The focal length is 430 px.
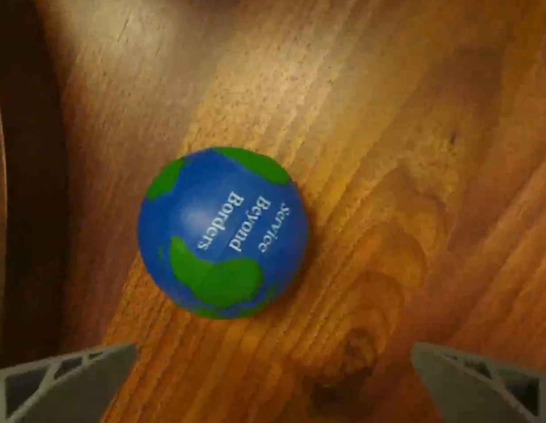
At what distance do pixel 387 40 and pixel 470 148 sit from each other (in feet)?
0.194

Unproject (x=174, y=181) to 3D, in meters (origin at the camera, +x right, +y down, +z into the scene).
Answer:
(-0.033, -0.010, 0.145)

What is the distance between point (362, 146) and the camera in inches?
7.49

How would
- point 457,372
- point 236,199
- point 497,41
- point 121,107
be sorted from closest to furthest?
point 457,372 → point 236,199 → point 497,41 → point 121,107

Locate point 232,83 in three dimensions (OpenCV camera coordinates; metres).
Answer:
(-0.018, -0.058, 0.195)

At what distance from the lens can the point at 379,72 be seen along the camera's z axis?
0.187 m

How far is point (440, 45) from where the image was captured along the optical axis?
0.183 metres

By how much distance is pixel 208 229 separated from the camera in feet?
0.445

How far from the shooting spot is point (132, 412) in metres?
0.214

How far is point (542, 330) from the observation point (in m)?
0.185

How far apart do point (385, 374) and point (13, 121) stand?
199mm

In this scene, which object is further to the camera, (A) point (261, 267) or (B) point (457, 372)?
(A) point (261, 267)

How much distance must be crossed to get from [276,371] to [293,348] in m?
0.014

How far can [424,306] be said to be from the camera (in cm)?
19.2

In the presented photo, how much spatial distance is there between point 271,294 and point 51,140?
13.0cm

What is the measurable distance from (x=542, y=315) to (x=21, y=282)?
235 millimetres

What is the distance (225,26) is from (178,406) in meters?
0.186

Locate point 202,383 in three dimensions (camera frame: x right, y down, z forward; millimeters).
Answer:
(-35, 86, 208)

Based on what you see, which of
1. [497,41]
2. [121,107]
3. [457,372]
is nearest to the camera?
[457,372]

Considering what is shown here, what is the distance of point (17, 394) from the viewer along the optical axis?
77 mm

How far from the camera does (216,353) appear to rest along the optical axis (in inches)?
8.10

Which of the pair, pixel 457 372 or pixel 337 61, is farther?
pixel 337 61
